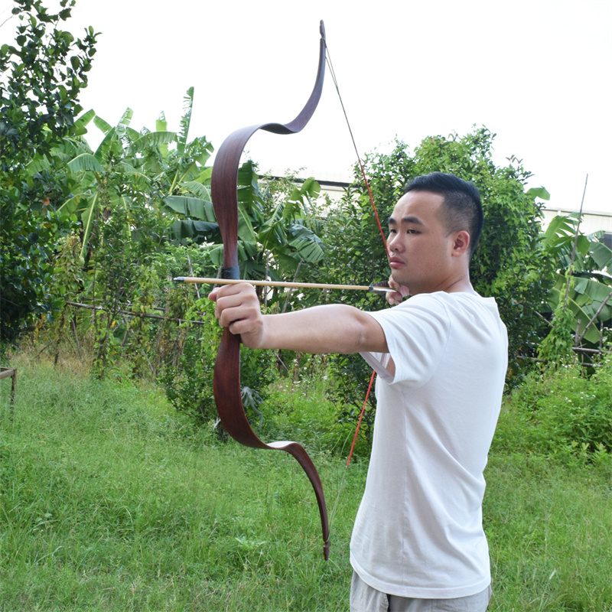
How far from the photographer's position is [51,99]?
11.7 feet

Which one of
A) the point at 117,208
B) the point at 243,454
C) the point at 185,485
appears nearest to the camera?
the point at 185,485

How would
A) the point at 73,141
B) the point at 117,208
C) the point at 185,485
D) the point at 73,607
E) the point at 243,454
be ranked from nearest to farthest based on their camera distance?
1. the point at 73,607
2. the point at 185,485
3. the point at 243,454
4. the point at 117,208
5. the point at 73,141

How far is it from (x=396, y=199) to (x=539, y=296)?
1.41 meters

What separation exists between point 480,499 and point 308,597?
1.61 meters

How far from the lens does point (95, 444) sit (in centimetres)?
412

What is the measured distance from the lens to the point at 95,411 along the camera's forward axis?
4891mm

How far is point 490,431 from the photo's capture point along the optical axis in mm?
1309

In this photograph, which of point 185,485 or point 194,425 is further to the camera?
point 194,425

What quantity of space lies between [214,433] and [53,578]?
2.40m

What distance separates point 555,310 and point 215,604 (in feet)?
19.1

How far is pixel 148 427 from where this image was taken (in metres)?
4.79

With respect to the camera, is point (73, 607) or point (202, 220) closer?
point (73, 607)

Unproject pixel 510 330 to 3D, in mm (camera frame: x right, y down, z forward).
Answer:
(1625, 197, 4703)

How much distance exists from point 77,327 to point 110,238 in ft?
4.70

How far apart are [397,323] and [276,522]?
7.94ft

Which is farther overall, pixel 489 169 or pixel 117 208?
pixel 117 208

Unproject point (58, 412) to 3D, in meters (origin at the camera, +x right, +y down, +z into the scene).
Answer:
(-2.00, 0.86, 4.78)

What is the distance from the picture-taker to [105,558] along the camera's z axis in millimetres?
2746

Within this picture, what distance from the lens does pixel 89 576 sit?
258cm

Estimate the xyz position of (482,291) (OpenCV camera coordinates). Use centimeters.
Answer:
(134, -11, 450)

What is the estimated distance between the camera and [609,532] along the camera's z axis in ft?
11.0

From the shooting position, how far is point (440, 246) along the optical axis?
4.28ft
